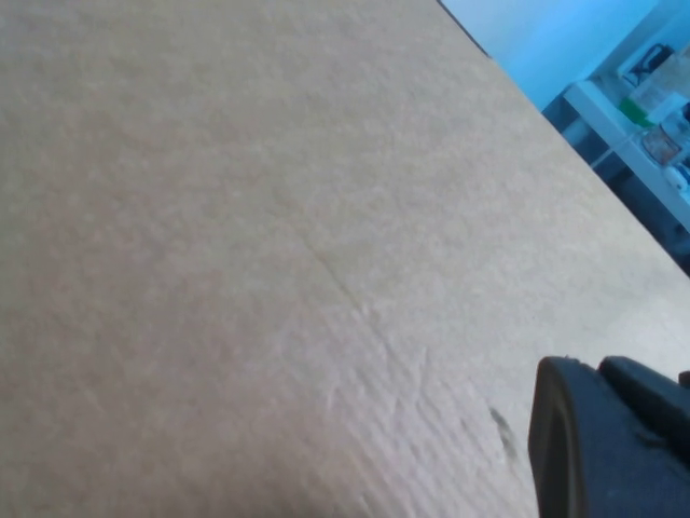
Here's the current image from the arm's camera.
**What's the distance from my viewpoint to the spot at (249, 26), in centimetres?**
20.0 centimetres

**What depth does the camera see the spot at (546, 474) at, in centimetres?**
10.9 centimetres

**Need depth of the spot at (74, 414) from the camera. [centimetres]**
11.1 centimetres

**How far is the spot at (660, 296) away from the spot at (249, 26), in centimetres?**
15.3 centimetres

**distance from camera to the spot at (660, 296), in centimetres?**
21.1 centimetres

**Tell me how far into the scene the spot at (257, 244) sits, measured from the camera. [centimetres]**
15.1 centimetres

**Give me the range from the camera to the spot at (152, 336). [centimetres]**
12.6 centimetres

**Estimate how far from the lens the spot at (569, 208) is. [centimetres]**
21.5 centimetres

